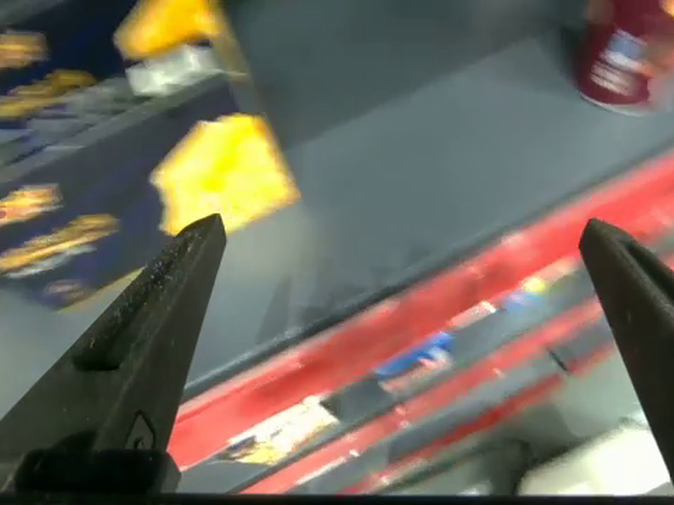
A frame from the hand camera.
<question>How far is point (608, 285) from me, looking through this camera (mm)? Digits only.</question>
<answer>115</answer>
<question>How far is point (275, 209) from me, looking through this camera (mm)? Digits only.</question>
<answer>285</answer>
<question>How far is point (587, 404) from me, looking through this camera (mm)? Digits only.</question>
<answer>961</answer>
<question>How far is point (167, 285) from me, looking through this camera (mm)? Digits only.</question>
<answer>105</answer>
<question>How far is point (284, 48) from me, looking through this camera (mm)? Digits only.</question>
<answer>344</answer>
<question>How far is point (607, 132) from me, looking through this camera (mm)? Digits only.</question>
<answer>271</answer>
